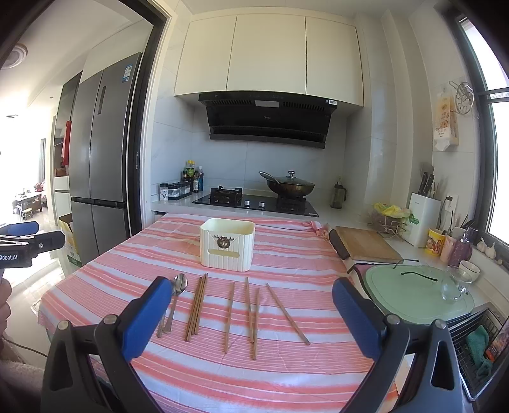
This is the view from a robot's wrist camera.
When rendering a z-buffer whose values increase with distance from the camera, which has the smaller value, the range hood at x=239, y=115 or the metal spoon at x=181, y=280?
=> the metal spoon
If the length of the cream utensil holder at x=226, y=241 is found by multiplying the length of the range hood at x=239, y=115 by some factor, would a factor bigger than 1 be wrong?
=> yes
